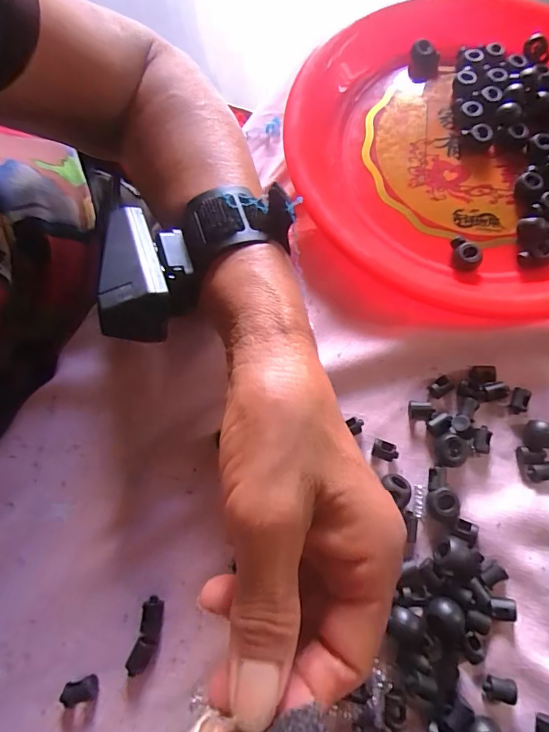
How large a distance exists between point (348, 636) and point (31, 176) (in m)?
0.325

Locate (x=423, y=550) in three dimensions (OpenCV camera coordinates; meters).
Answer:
(0.080, 0.095, 0.235)

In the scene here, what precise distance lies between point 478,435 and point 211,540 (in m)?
0.154

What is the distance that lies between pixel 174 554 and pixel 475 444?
170mm

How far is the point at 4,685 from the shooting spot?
241 mm

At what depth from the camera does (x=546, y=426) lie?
0.762 feet

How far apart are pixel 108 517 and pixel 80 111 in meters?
0.220

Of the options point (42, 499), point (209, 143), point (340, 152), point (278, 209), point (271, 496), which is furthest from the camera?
point (340, 152)

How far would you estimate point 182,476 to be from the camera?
25.7 centimetres

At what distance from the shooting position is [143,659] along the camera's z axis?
0.231m

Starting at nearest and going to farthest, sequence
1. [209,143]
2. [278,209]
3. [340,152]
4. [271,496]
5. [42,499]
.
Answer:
[271,496] < [278,209] < [209,143] < [42,499] < [340,152]

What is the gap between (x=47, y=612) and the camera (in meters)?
0.244

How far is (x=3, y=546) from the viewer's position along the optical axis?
25.3 cm

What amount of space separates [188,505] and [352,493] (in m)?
0.120

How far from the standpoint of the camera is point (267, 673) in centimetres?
15.3

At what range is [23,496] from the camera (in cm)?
25.9

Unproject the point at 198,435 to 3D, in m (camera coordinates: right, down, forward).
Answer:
(-0.039, 0.037, 0.259)

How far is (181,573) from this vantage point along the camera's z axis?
24.5cm

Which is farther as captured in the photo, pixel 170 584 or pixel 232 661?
pixel 170 584

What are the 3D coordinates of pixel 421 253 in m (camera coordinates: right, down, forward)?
(0.097, -0.074, 0.274)

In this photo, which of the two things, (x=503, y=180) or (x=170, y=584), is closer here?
(x=170, y=584)

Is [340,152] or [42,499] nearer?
[42,499]

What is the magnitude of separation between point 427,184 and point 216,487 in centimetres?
23.3
